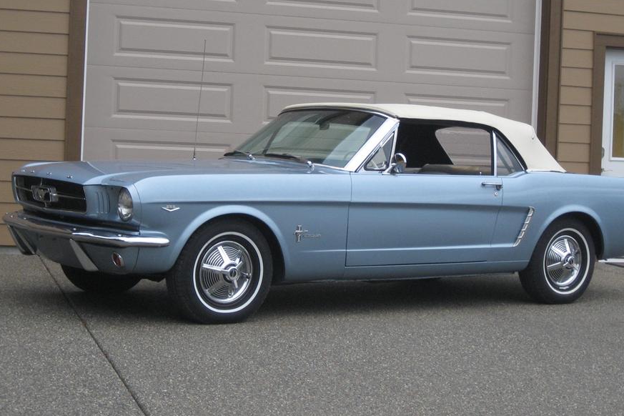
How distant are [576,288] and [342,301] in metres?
1.72

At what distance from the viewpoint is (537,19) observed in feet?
31.2

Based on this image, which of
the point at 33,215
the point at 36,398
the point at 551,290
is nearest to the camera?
the point at 36,398

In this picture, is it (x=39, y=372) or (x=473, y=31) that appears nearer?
(x=39, y=372)

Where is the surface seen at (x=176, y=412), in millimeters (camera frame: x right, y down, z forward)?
(-530, 796, 3727)

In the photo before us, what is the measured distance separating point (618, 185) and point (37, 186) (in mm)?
4123

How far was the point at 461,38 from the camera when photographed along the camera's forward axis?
933 centimetres

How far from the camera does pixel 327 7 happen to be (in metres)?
8.96

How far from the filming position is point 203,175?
17.2ft

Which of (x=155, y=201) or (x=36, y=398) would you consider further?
(x=155, y=201)

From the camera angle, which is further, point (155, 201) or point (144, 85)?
point (144, 85)

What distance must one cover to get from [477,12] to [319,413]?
21.0 ft

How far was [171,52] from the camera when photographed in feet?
28.1

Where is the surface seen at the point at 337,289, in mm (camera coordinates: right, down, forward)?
(192, 610, 7105)

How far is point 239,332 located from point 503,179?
2318 millimetres

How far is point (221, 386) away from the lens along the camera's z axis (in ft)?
13.5

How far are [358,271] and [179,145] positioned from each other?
323 cm

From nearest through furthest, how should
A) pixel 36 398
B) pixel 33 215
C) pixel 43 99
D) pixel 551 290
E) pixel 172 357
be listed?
pixel 36 398, pixel 172 357, pixel 33 215, pixel 551 290, pixel 43 99

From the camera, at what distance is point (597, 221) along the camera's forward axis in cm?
686

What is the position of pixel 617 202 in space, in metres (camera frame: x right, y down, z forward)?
(2.24, -0.04, 6.96)

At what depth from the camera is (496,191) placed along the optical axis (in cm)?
641

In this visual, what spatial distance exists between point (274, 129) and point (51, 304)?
1882 millimetres

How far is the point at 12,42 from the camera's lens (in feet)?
26.6
